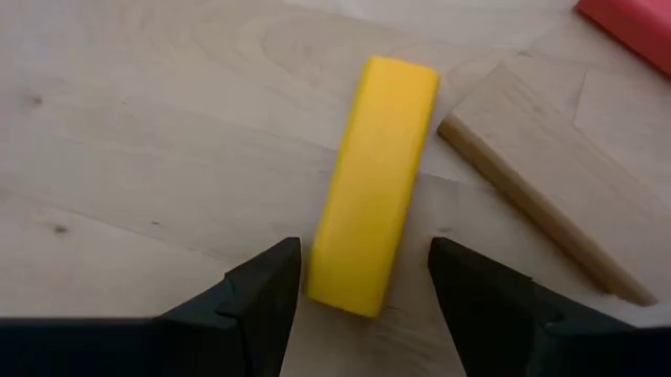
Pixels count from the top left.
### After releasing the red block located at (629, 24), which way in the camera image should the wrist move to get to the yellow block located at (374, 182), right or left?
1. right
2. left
2

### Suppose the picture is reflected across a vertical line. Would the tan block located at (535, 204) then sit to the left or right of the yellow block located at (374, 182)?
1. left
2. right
1

